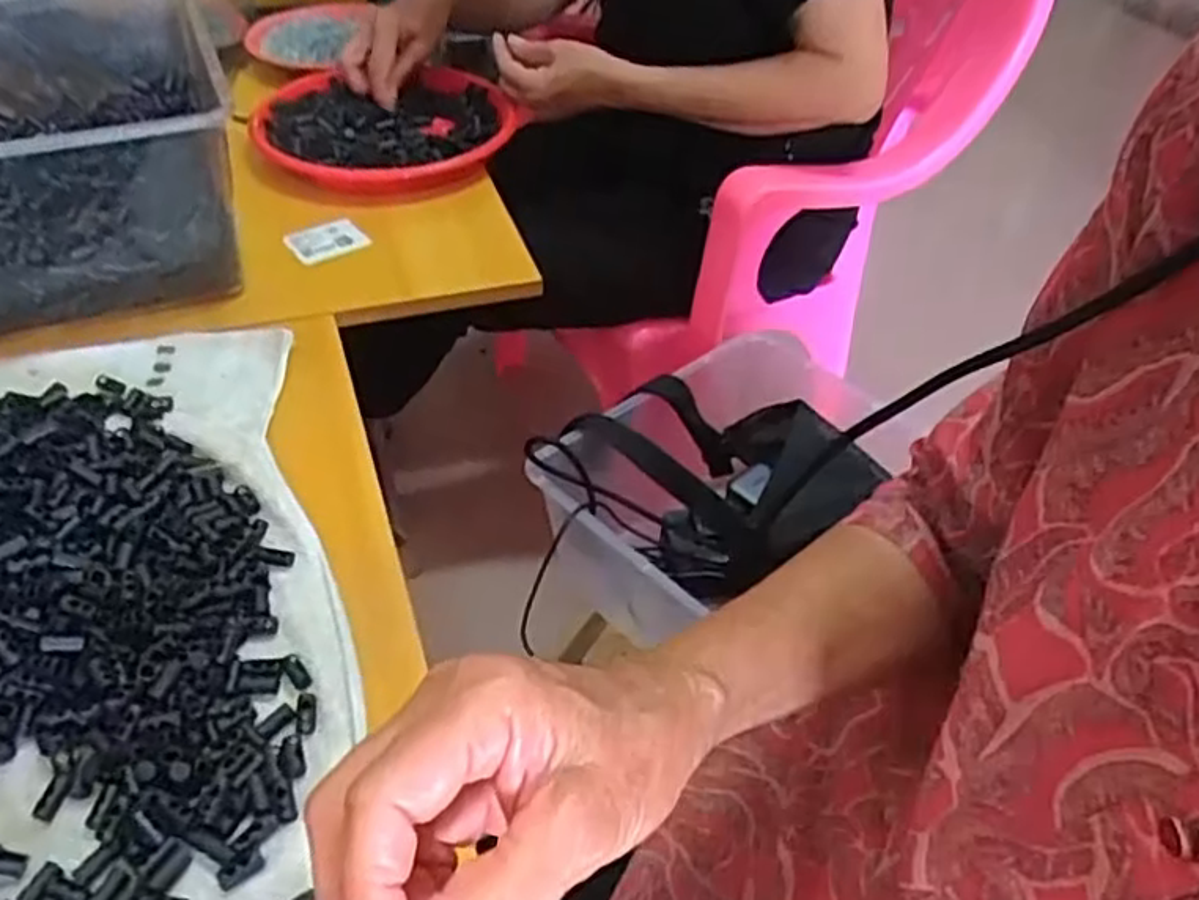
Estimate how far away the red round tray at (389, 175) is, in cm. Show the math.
Opposite edges: (250, 133), (522, 125)
Physical size ≈ 26.9 cm
Size in pixels = √((522 − 250)² + (133 − 125)²) = 272 px
Focal length ≈ 940 px
Depth = focal length × physical size / size in pixels = 940 × 26.9 / 272 = 93.0 cm
